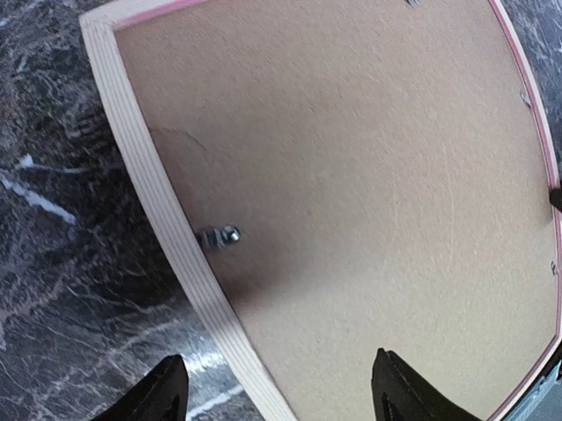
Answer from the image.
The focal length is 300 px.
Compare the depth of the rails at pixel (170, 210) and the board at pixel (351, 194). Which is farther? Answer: The board is further.
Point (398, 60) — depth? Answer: Approximately 16.4 centimeters.
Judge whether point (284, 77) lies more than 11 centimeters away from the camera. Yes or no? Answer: Yes.
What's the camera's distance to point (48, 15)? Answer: Somewhere near 11.0 centimeters.
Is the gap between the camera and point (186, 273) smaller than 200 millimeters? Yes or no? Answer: Yes.
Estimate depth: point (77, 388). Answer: Point (77, 388) sits about 12.4 centimeters away.
